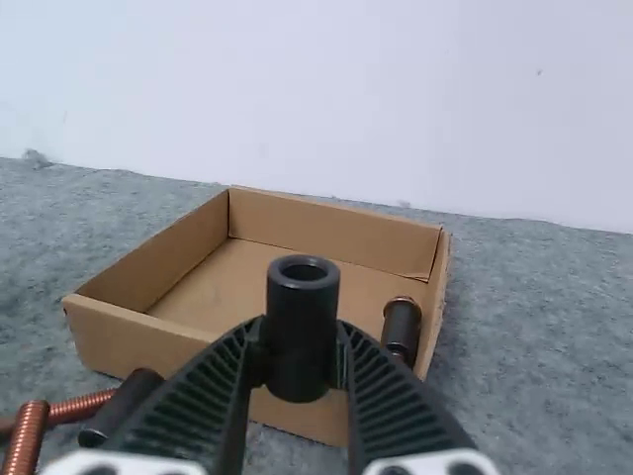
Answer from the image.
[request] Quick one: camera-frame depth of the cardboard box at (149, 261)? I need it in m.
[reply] Depth: 0.242 m.
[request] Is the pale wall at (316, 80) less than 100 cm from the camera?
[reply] yes
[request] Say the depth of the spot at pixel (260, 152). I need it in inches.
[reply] It's about 17.0 in away.
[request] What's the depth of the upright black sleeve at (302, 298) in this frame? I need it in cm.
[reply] The depth is 10.3 cm.
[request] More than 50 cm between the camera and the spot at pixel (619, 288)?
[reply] no
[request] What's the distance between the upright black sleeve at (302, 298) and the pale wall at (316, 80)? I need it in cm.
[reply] ~32.9 cm
